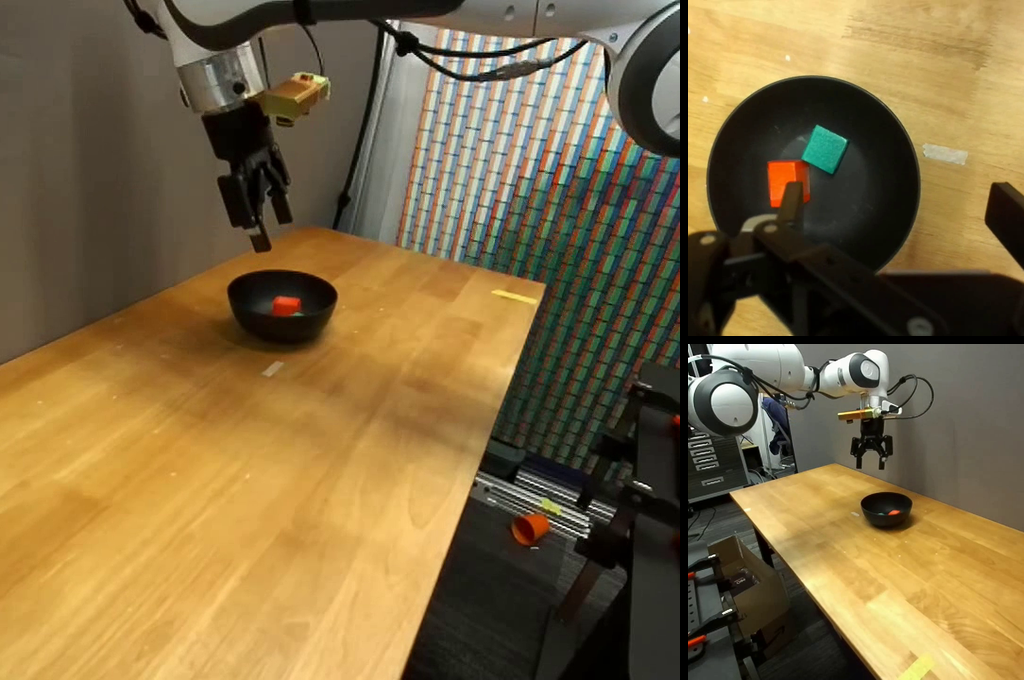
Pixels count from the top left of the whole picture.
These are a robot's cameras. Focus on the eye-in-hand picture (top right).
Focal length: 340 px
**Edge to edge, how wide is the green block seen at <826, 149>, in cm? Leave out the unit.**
3.5

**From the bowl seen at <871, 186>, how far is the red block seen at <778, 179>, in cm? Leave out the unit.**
8.8

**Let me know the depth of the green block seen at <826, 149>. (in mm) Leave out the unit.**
319

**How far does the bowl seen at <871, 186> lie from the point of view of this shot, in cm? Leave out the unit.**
32.8

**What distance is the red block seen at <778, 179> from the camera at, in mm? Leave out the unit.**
305

